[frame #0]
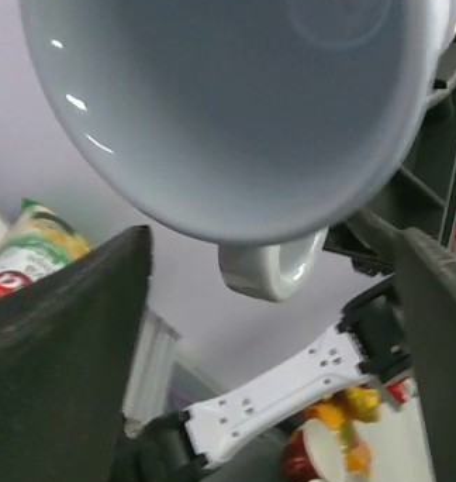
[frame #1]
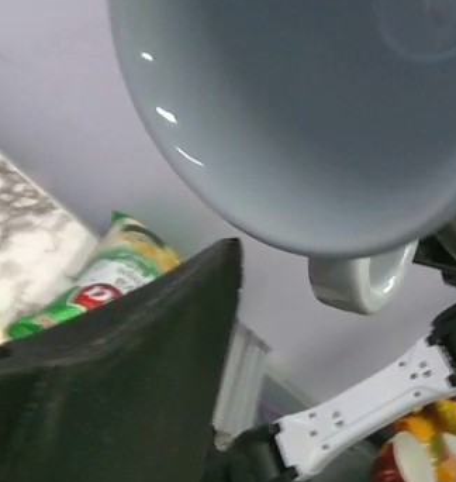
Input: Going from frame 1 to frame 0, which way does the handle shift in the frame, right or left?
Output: left
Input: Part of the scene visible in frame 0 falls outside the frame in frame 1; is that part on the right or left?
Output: right
